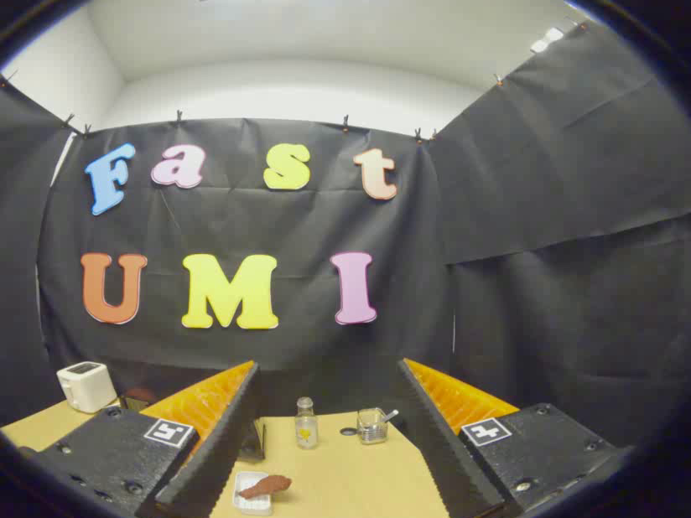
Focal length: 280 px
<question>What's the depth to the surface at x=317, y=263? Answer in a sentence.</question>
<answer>The surface at x=317, y=263 sits about 1022 millimeters away.</answer>
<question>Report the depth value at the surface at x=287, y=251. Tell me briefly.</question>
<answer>Somewhere near 1010 millimeters.</answer>
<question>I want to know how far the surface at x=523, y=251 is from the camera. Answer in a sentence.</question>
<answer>It's roughly 751 millimeters from the lens.</answer>
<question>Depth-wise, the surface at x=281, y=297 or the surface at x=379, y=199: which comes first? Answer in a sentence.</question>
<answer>The nearer one is the surface at x=281, y=297.</answer>
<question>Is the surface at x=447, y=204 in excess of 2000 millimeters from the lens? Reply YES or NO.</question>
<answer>NO</answer>
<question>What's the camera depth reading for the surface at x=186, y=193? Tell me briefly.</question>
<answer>Maybe 924 millimeters.</answer>
